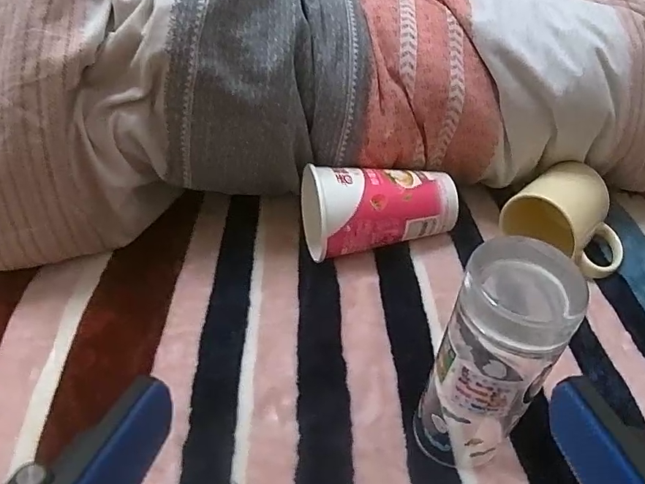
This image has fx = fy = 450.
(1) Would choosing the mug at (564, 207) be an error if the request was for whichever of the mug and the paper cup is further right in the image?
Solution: no
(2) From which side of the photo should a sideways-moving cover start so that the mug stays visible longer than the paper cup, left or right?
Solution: left
